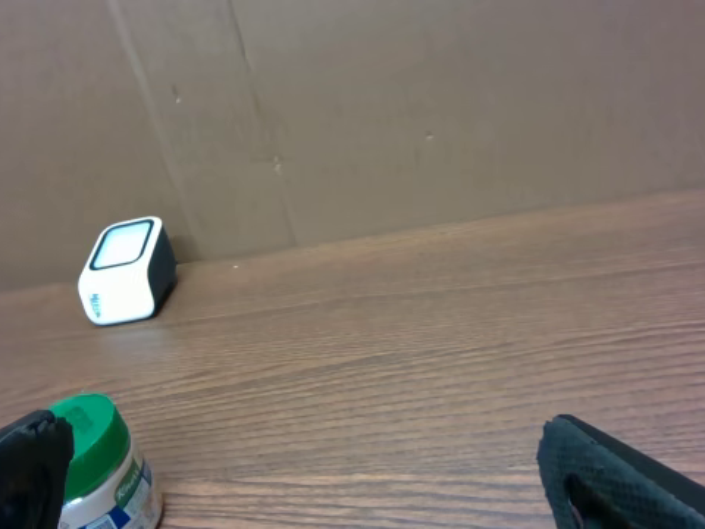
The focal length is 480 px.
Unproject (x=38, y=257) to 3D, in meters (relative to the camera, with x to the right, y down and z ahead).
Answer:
(-0.499, -0.011, 0.716)

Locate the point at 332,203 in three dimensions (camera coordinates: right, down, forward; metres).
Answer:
(-0.027, -0.080, 0.625)

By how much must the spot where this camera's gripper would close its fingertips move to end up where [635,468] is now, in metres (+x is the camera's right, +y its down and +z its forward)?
(0.050, -0.004, -0.020)

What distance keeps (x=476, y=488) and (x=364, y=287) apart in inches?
10.46

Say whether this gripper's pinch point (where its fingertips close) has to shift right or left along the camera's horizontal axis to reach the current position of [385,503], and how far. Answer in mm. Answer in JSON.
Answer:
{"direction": "right", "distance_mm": 27}

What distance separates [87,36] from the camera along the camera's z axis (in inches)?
21.70

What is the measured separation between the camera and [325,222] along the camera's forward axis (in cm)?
63.9

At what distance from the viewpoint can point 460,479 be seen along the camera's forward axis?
0.956ft

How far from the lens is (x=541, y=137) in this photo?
1.853 feet

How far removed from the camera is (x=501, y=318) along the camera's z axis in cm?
42.7

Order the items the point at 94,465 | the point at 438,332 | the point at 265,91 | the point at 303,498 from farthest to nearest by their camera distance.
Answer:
the point at 265,91 > the point at 438,332 > the point at 303,498 > the point at 94,465

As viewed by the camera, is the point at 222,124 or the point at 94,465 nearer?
the point at 94,465

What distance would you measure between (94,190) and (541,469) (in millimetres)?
699

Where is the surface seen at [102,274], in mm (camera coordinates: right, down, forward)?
(-295, 11, 537)

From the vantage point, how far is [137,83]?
0.57m

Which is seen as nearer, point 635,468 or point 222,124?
point 635,468

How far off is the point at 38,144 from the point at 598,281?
705mm

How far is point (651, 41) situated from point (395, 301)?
1.232 feet

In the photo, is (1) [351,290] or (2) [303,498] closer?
(2) [303,498]

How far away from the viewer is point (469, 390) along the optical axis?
35.6 cm

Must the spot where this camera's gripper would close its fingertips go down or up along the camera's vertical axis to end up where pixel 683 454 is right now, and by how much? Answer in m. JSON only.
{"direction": "down", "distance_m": 0.073}

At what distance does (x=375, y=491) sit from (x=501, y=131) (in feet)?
1.41

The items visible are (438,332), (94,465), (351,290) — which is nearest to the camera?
(94,465)

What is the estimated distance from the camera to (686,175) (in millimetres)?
571

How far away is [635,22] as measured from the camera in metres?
0.50

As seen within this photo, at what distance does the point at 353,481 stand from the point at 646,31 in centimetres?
52.1

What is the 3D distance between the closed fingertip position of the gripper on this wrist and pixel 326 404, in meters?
0.28
